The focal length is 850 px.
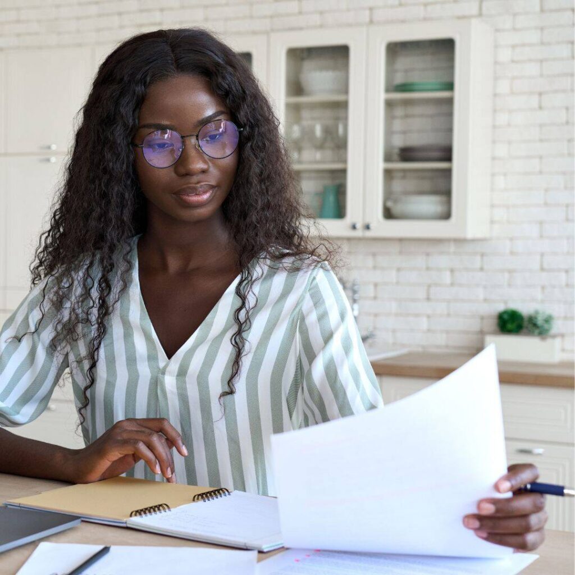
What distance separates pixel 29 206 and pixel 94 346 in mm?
2819

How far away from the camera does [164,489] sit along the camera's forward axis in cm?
132

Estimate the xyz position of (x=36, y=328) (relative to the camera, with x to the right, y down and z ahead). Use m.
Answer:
(-0.51, 0.08, 1.72)

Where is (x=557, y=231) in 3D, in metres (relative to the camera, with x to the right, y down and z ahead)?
(1.19, -0.25, 3.72)

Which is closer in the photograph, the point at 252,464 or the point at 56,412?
the point at 252,464

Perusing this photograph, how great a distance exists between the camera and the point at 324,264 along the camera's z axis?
1600mm

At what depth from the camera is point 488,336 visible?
12.1 ft

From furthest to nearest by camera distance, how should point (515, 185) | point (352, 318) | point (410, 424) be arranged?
point (515, 185) → point (352, 318) → point (410, 424)

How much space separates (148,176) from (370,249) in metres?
2.47

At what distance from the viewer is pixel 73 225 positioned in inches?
70.0

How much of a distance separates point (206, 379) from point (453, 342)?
8.29 feet

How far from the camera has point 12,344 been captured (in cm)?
171

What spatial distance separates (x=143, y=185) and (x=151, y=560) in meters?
0.84

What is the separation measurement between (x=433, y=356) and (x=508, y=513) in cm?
278

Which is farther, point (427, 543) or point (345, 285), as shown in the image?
point (345, 285)

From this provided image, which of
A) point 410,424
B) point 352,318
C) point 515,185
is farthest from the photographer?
point 515,185

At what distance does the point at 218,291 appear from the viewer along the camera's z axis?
1.64 meters

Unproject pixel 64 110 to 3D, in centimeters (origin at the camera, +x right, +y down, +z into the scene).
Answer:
(-111, -88, 420)

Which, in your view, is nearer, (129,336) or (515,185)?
(129,336)

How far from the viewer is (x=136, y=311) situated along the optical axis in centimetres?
167

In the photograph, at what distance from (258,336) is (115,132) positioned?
48 cm

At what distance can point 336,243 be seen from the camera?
3.95 m

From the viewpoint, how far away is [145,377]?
1.60m
